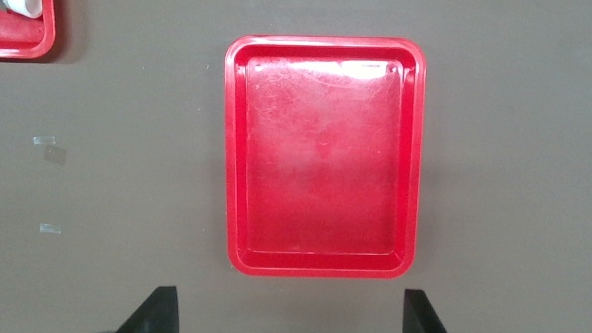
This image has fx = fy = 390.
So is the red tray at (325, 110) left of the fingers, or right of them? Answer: Right.
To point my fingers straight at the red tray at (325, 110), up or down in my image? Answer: Up.
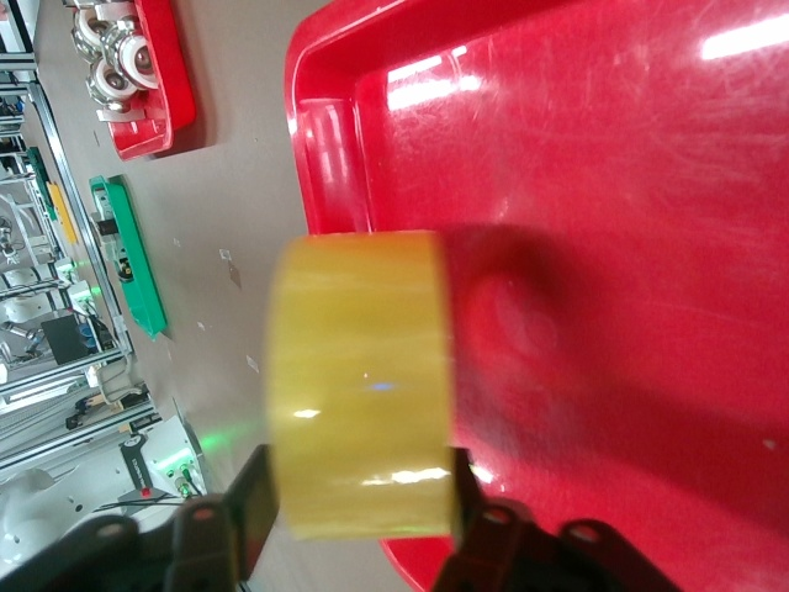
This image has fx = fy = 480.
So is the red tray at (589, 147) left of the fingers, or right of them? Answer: Right.
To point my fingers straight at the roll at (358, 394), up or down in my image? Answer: Up.
